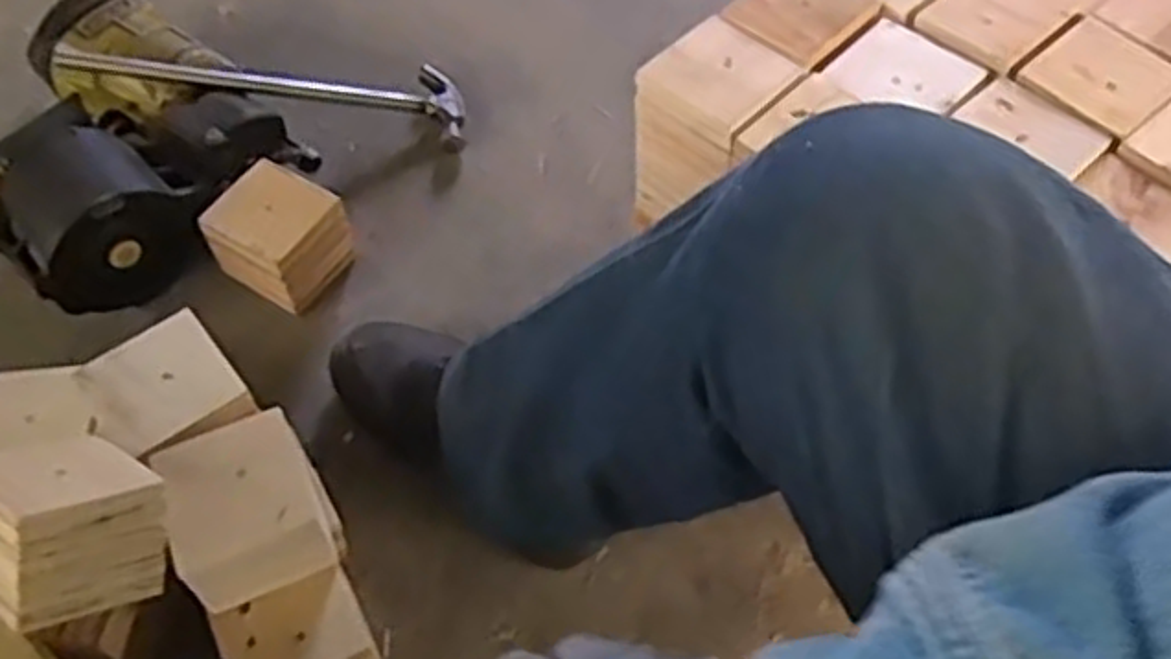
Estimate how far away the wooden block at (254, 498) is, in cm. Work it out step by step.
Opposite edges: (212, 430), (273, 591)
True size across the line of sight: about 12.0 cm
Size in the image = sqrt((273 - 212)^2 + (591 - 430)^2) = 172 px
Focal length: about 1100 px
Depth = focal length * true size / size in the image = 1100 * 12.0 / 172 = 76.7 cm
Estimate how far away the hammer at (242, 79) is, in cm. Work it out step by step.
Opposite edges: (59, 41), (462, 125)
True size across the line of sight: about 40.1 cm
Size in the image = sqrt((462 - 59)^2 + (125 - 41)^2) = 412 px
Depth = focal length * true size / size in the image = 1100 * 40.1 / 412 = 107.1 cm
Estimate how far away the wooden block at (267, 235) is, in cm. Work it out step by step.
Opposite edges: (227, 188), (330, 284)
True size across the line of sight: about 12.7 cm
Size in the image = sqrt((330 - 227)^2 + (284 - 188)^2) = 141 px
Depth = focal length * true size / size in the image = 1100 * 12.7 / 141 = 99.1 cm
